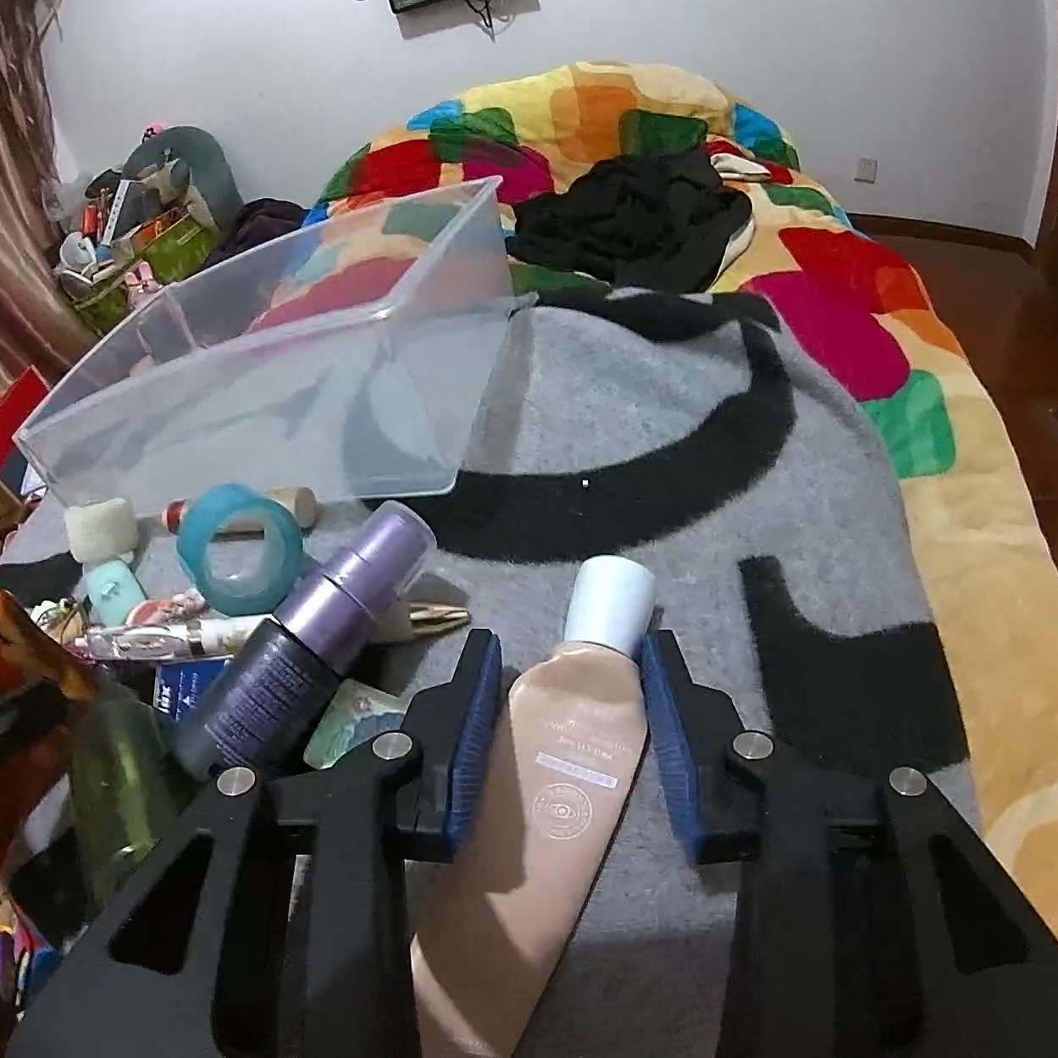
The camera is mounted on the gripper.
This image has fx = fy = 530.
How much is the width of the white cap at (x=611, y=605)? Report lengths in centimetres. Tell me briefly. I'd estimate 2.0 cm.
Estimate the distance between the camera and the teal tape roll at (x=258, y=589). Report lengths in centimetres. Tell me briefly. Approximately 14.0 cm.
In the actual world, the teal tape roll at (x=258, y=589) is how far from the white cap at (x=611, y=605)? Report lengths in centimetres. Tell me briefly. Looks like 10.6 cm.
What's the camera's distance to the white cap at (x=611, y=605)? Report lengths in centimetres. Tell me briefly. Its depth is about 12.2 cm.
